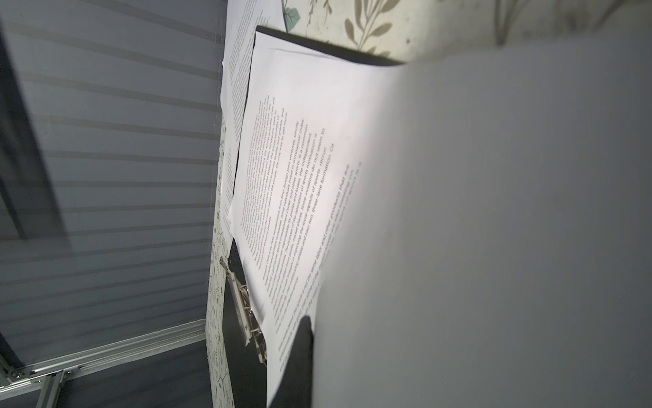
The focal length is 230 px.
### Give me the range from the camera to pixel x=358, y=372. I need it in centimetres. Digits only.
10.8

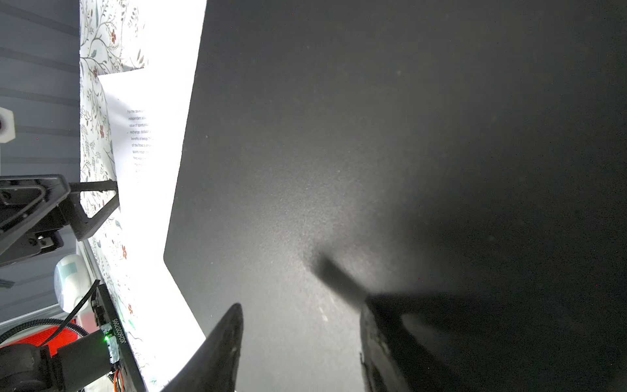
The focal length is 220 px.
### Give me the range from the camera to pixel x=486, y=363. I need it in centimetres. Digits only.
7.1

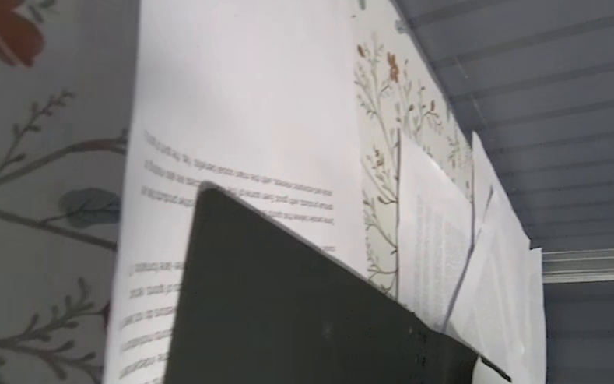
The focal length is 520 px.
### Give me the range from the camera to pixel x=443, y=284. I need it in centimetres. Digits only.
40.0

